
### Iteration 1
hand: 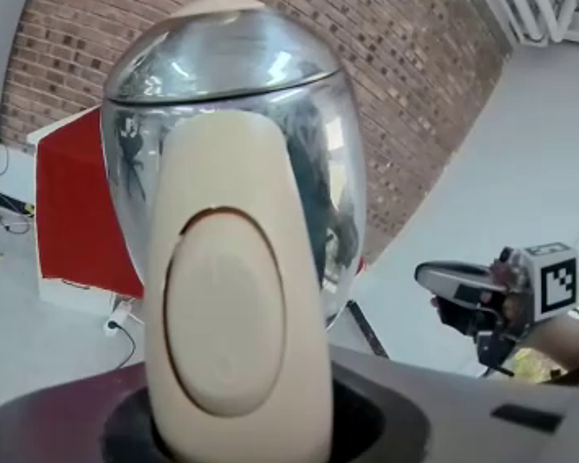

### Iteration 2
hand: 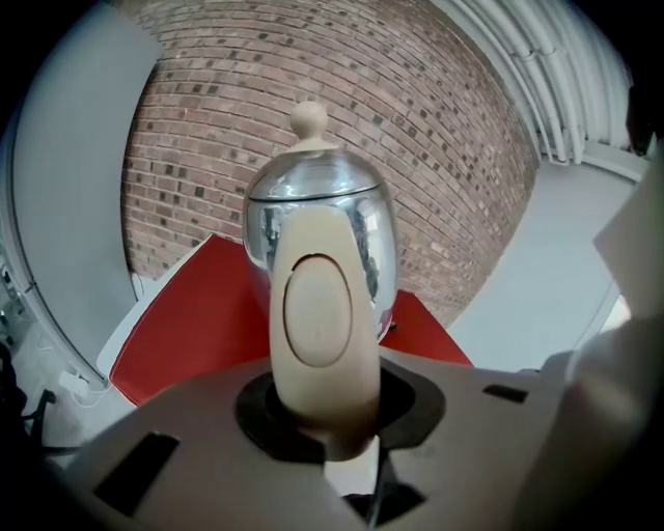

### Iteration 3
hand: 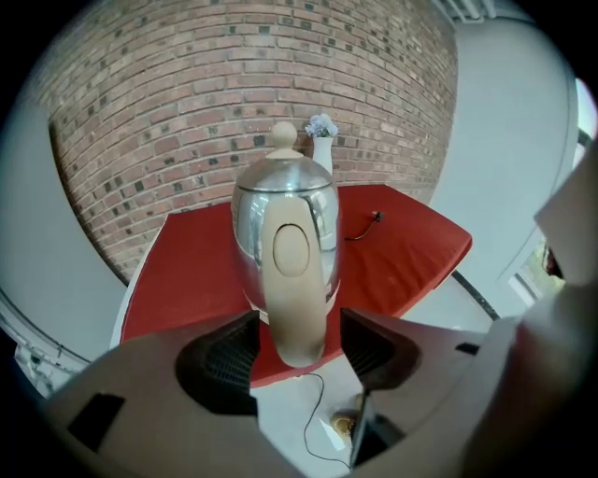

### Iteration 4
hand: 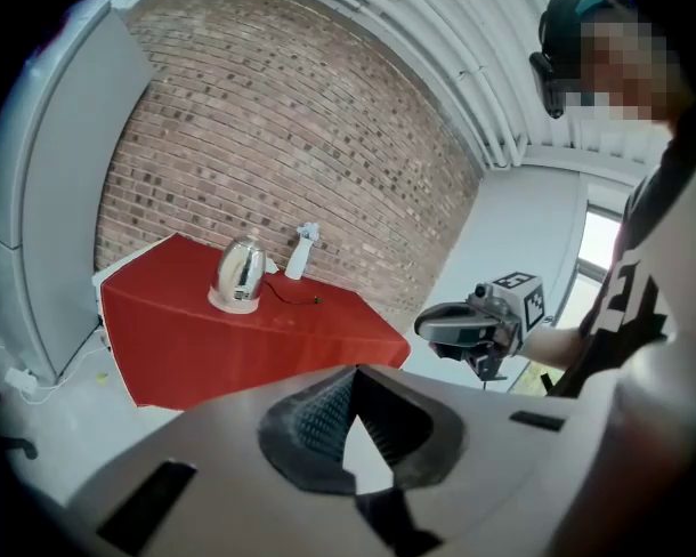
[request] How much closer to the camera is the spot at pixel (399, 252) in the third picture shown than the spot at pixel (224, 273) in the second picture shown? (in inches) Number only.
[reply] 4.1
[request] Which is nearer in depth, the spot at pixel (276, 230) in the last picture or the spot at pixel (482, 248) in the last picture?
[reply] spot at pixel (276, 230) in the last picture
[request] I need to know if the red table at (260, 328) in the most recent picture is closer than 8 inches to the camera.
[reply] no
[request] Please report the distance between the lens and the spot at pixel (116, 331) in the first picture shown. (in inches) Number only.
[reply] 33.3
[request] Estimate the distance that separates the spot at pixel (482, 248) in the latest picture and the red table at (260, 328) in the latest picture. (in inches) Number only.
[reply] 76.1
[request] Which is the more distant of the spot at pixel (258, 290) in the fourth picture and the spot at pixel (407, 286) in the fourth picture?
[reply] spot at pixel (407, 286) in the fourth picture
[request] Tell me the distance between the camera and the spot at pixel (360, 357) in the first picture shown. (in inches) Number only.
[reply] 3.9
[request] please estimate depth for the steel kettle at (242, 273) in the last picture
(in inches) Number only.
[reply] 16.7
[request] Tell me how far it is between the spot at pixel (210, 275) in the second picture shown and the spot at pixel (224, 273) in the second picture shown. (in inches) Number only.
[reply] 1.8
